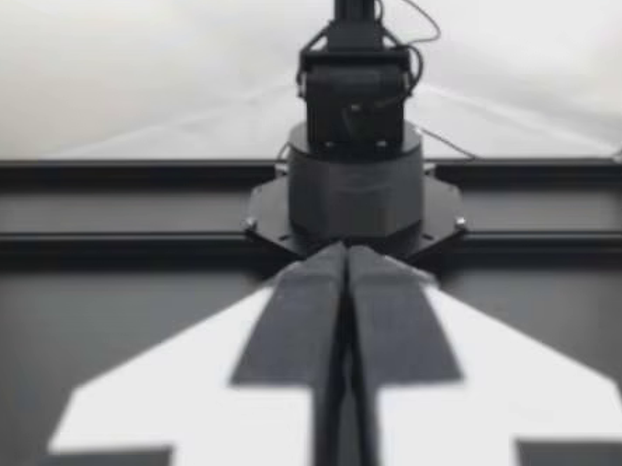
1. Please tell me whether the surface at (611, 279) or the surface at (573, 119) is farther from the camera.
The surface at (573, 119).
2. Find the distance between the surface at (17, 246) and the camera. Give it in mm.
Roughly 798 mm.
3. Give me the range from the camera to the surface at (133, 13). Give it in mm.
Roughly 990 mm.
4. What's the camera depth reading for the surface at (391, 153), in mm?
Roughly 733 mm.
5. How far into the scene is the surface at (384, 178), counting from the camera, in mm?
Roughly 728 mm.
